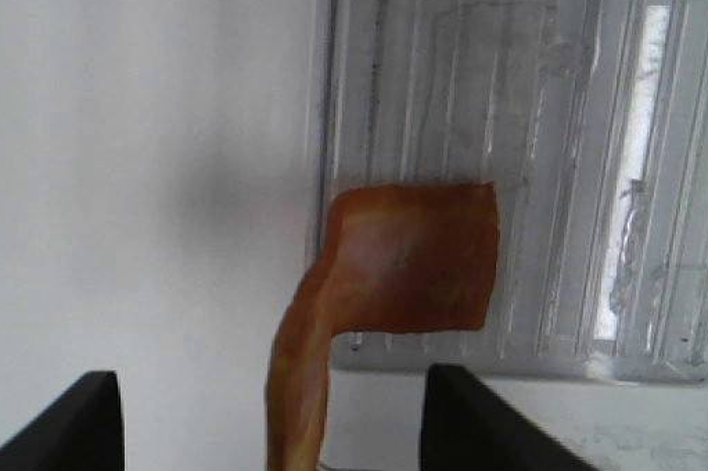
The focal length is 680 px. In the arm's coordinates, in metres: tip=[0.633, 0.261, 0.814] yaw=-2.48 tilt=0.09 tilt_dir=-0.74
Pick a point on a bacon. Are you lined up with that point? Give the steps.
Bacon: at (409, 259)
Going straight down, the gripper lands at: (268, 416)
Gap right in the picture ≈ 0.039 m
Gap up in the picture ≈ 0.006 m
Picture right, in the arm's axes = (cos(yaw), sin(yaw)) = (cos(-2.48), sin(-2.48)) = (-0.789, -0.614)
Picture up, in the arm's axes = (-sin(yaw), cos(yaw)) = (0.614, -0.789)
Move = gap right · picture right + gap up · picture up = 0.039 · (-0.789, -0.614) + 0.006 · (0.614, -0.789) = (-0.027, -0.029) m
Goal = tip + move = (0.633, 0.261) + (-0.027, -0.029) = (0.606, 0.232) m
Distance to move = √((-0.027)² + (-0.029)²) = 0.040 m
Lined up (within 0.02 m)? 0.040 ≥ 0.02, so no
